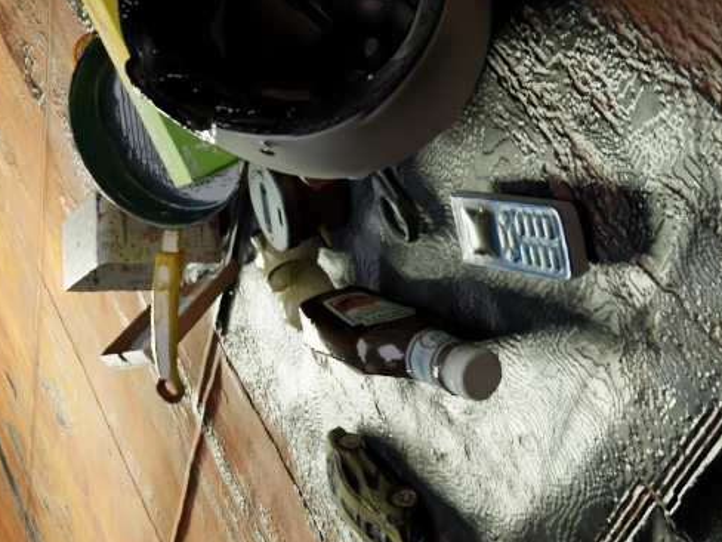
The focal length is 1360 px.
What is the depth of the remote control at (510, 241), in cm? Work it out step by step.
Opposite edges: (455, 228), (585, 241)
Actual size parallel to the image plane ≈ 8.4 cm
Size in pixels = √((585 − 455)² + (241 − 228)²) = 131 px
Distance = focal length × actual size ÷ size in pixels = 1360 × 8.4 ÷ 131 = 87.2 cm
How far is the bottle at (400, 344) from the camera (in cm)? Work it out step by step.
Opposite edges: (298, 307), (499, 385)
Actual size parallel to the image plane ≈ 15.7 cm
Size in pixels = √((499 − 298)² + (385 − 307)²) = 216 px
Distance = focal length × actual size ÷ size in pixels = 1360 × 15.7 ÷ 216 = 98.9 cm
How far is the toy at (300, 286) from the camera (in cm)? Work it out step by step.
Opposite edges: (318, 242), (318, 363)
Actual size parallel to the image plane ≈ 10.1 cm
Size in pixels = 363 − 242 = 121 px
Distance = focal length × actual size ÷ size in pixels = 1360 × 10.1 ÷ 121 = 113.5 cm
